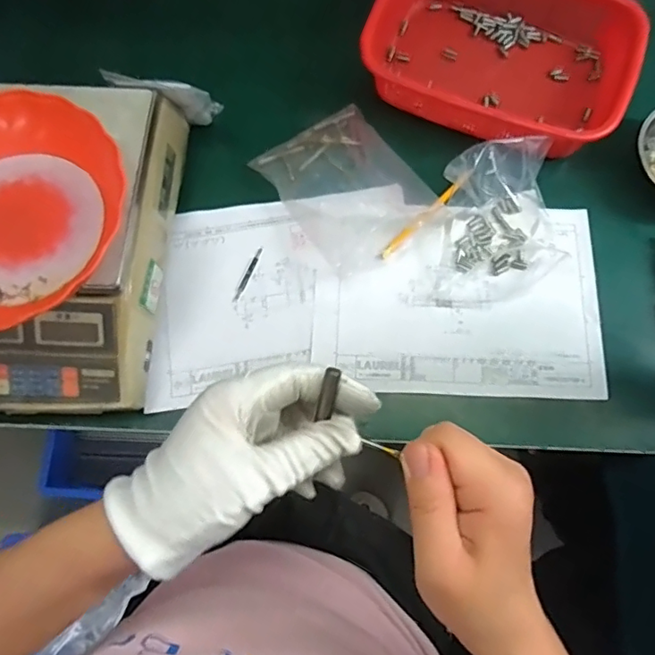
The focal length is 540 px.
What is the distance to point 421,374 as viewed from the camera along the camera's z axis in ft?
1.796

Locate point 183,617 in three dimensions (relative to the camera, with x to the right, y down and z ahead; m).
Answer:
(-0.080, 0.161, 0.319)

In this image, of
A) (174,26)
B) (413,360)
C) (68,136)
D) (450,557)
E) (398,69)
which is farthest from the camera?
(174,26)

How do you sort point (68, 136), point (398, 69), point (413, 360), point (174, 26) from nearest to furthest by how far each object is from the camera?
point (68, 136) → point (413, 360) → point (398, 69) → point (174, 26)

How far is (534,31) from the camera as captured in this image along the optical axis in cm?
61.8

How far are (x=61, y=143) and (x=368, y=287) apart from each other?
313mm

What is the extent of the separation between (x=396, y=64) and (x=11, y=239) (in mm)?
450

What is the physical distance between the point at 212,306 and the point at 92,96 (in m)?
0.229

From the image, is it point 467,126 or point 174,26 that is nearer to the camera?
point 467,126

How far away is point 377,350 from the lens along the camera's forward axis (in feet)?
1.816

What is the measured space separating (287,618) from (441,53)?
0.601 metres

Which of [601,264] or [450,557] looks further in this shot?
[601,264]

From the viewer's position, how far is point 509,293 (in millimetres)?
561

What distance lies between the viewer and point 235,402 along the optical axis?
10.28 inches

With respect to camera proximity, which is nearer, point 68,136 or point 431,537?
point 431,537

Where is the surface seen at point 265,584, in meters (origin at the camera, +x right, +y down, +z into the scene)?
(-0.041, 0.173, 0.381)

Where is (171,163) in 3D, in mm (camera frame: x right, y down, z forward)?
(-161, -170, 560)

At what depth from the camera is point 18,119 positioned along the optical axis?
18.34 inches

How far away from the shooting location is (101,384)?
510 mm

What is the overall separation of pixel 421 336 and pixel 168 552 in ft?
1.190

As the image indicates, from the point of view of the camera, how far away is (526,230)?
573 millimetres

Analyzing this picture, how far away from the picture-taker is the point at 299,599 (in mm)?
371

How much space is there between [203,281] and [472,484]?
16.19 inches
